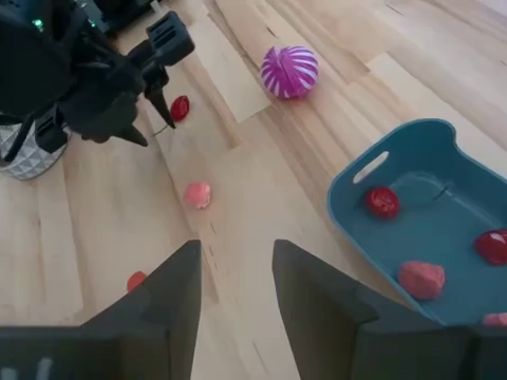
(1) Operator check: the red fruit at x=500, y=243 left or right of TCP?
Solution: right
(2) How far is the red fruit at x=500, y=243 beyond where the jaws currently end, along the gripper axis in millimetres?
Solution: 101
